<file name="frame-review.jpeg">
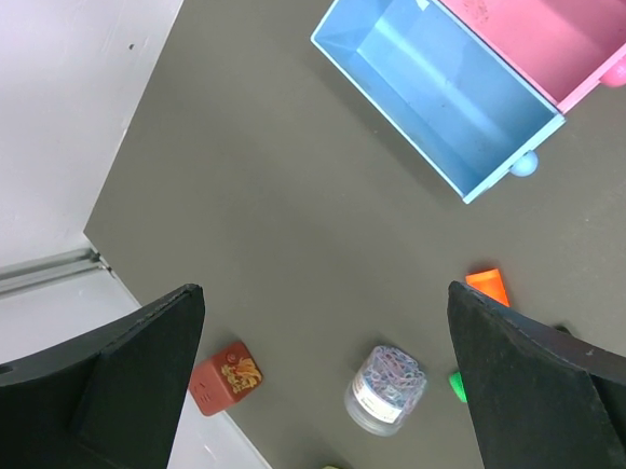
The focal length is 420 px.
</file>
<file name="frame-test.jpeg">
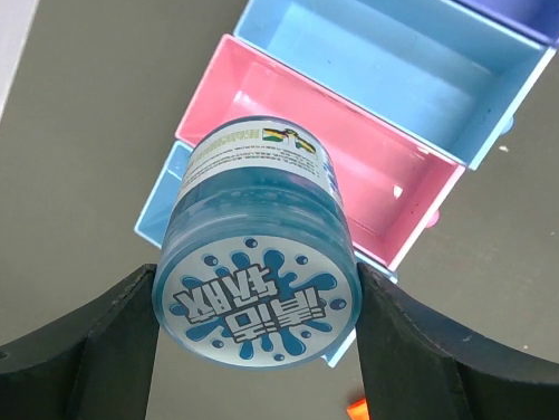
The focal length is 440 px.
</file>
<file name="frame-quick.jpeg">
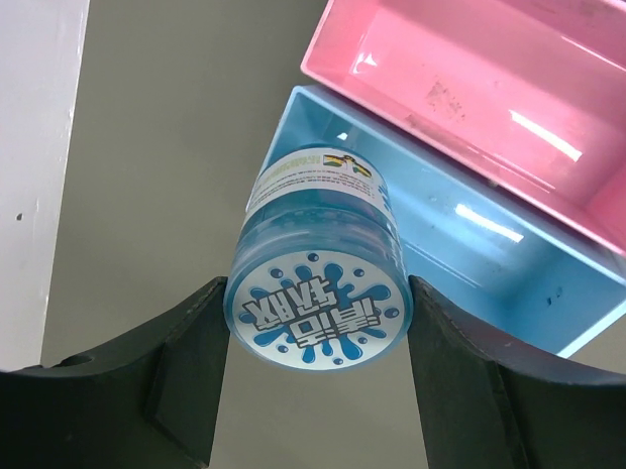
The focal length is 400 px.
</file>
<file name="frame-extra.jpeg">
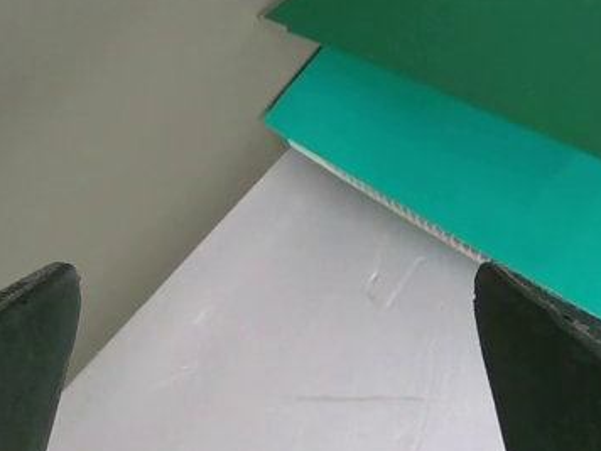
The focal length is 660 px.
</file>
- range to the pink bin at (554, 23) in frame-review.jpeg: 29.3 cm
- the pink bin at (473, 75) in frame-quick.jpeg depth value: 21.6 cm
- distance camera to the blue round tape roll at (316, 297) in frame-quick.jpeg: 12.2 cm
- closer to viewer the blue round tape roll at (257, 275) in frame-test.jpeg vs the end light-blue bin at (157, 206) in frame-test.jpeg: the blue round tape roll
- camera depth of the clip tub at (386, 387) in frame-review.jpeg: 36.0 cm
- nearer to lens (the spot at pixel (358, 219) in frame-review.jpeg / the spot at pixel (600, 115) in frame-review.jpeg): the spot at pixel (600, 115) in frame-review.jpeg
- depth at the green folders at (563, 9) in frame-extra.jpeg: 43.6 cm
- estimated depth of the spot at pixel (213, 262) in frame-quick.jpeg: 31.9 cm
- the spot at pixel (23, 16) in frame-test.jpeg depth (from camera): 37.0 cm
